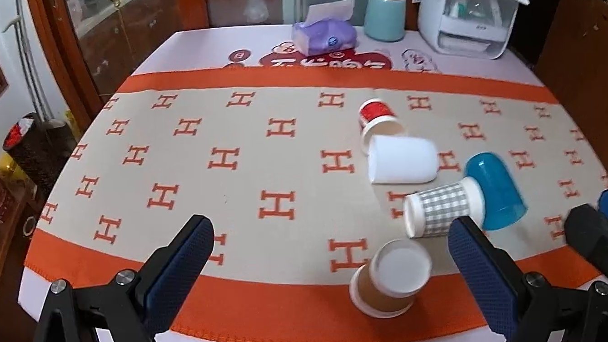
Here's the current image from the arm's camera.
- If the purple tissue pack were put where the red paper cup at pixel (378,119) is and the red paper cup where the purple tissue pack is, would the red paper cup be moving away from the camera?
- Yes
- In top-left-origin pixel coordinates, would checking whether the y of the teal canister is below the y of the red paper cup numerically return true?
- Yes
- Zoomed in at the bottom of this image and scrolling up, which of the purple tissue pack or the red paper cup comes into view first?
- The red paper cup
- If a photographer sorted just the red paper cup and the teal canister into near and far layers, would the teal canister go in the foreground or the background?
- The background
